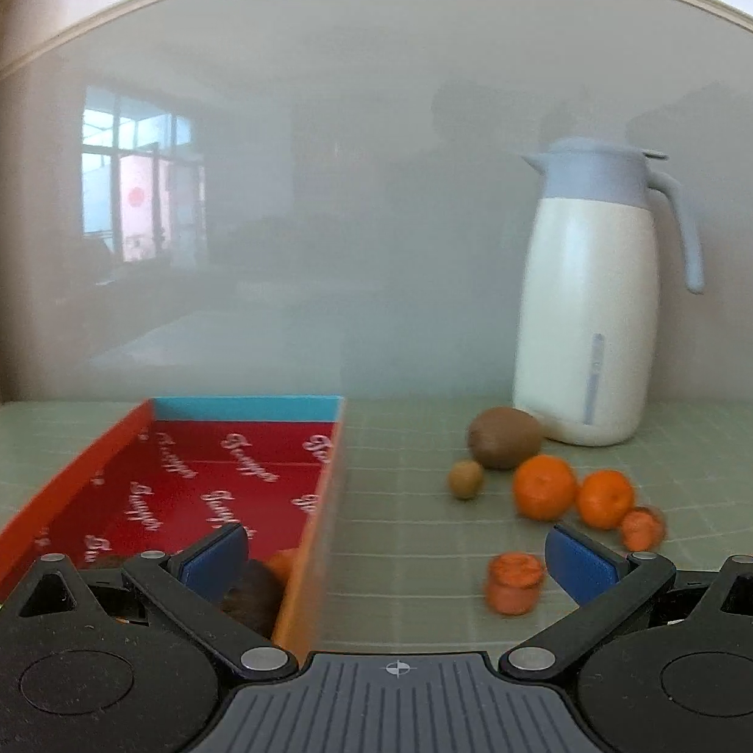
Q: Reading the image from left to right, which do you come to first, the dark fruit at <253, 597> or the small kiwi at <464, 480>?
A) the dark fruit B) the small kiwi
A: A
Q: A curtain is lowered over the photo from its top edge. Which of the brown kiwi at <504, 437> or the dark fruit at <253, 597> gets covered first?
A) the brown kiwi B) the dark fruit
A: A
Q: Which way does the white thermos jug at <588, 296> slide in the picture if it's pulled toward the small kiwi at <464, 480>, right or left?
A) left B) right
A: A
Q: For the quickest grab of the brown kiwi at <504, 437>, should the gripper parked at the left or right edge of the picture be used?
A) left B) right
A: B
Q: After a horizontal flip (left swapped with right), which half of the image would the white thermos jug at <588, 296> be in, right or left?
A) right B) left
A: B
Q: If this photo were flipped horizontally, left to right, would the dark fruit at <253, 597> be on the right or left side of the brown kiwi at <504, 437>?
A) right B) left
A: A
